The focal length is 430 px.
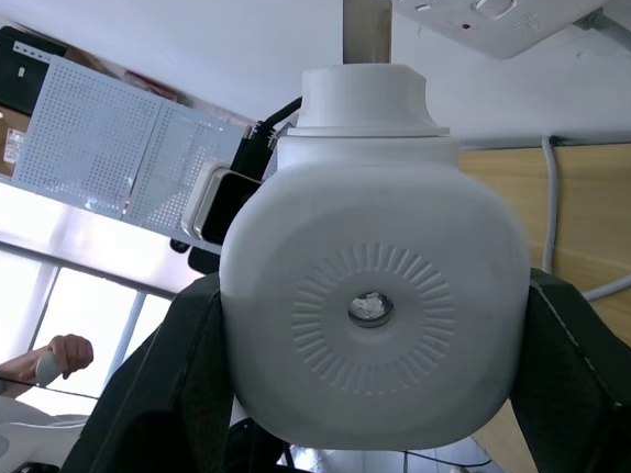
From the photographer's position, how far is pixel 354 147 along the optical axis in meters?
0.078

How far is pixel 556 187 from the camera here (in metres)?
0.392

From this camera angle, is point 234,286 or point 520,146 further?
point 520,146

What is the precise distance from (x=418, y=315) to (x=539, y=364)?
0.023 metres

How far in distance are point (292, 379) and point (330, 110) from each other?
2.02 inches

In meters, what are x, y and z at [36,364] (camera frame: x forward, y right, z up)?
(0.949, -0.608, -0.281)

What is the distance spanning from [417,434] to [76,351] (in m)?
1.058

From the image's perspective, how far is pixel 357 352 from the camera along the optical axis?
0.266 ft

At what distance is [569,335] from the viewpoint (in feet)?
0.217

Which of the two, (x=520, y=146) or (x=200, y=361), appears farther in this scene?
(x=520, y=146)

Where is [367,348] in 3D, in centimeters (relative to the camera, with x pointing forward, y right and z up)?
(8.1, 1.0, -2.1)

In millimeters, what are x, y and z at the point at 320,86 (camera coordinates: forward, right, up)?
(82, 1, 29)

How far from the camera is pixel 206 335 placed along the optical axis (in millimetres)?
73

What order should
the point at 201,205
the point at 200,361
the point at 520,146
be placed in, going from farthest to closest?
the point at 520,146 → the point at 201,205 → the point at 200,361

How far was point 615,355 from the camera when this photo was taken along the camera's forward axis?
0.062m

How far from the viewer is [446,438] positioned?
0.085 meters

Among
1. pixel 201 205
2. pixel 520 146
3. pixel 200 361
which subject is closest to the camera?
pixel 200 361

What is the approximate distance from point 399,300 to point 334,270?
0.013 metres

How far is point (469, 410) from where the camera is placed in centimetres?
8.2

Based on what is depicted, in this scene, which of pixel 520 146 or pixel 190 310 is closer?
pixel 190 310

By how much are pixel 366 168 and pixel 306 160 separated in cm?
1.2

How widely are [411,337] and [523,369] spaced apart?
2.3cm

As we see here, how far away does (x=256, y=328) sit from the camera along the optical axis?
0.079 metres
